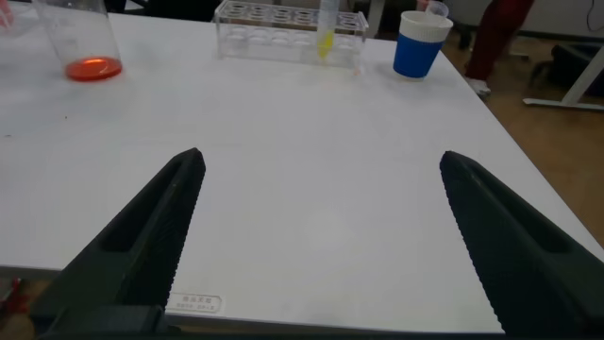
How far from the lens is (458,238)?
10.95 inches

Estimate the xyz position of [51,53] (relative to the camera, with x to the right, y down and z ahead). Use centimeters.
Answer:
(-38.8, -18.8, 47.4)

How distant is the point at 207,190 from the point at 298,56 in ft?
1.062

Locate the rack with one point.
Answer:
(282, 23)

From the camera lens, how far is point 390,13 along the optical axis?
2.851 m

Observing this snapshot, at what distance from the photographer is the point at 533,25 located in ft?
10.415

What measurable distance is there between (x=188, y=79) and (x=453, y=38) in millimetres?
3235

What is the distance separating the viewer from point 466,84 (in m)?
0.512

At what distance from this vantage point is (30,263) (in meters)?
0.227

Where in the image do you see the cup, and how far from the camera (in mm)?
(421, 42), 457 mm

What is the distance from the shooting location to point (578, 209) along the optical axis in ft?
4.457

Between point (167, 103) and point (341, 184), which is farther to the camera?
point (167, 103)

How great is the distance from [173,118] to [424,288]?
1.081 ft

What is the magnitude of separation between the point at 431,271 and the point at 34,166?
384mm

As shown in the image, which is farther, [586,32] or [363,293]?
[586,32]

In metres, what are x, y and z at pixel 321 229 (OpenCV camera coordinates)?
(0.019, 0.050, 0.274)

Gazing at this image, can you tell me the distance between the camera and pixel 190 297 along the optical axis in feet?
0.720

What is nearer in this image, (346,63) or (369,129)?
(369,129)

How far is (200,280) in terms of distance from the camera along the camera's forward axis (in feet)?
0.752
